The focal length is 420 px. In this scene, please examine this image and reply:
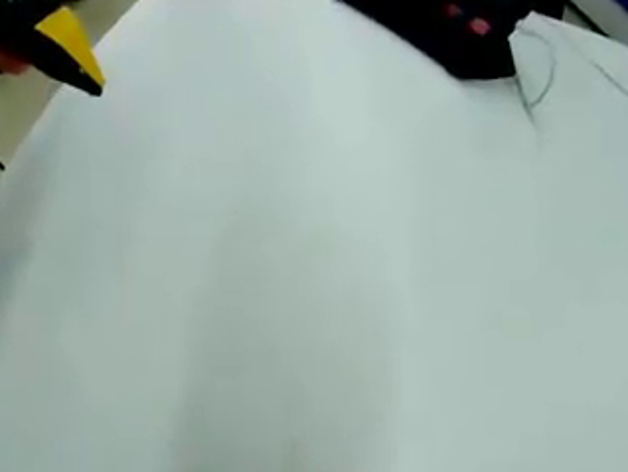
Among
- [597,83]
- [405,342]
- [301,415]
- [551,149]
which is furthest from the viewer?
[597,83]

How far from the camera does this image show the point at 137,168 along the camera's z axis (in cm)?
25.7

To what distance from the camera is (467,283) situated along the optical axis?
0.206 metres

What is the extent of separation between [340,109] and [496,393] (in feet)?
0.702

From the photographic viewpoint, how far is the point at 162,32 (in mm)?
389

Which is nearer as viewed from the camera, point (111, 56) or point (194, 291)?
point (194, 291)

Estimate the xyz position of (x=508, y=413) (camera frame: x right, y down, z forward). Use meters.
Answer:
(0.092, 0.078, 0.165)

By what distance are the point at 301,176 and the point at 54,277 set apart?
158 millimetres

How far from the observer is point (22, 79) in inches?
75.33

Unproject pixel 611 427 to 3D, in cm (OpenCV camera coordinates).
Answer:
(15.7, 9.0, 15.7)

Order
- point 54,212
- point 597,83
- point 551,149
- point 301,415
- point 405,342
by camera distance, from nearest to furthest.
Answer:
point 301,415, point 405,342, point 54,212, point 551,149, point 597,83

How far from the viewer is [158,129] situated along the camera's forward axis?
0.924 feet

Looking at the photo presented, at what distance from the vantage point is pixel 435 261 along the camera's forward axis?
214 mm

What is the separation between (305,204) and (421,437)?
0.455 feet

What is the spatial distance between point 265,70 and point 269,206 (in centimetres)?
15.5

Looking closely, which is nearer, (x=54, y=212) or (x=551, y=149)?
(x=54, y=212)

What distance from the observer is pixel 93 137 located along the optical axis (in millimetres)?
281

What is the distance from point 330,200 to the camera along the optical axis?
0.238m

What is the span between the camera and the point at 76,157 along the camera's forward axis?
269mm

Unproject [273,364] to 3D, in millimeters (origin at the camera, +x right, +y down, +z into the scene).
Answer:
(-18, 57, 179)

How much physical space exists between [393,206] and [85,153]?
0.719ft

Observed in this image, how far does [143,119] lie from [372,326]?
0.228 metres

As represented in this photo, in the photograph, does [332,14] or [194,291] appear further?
[332,14]
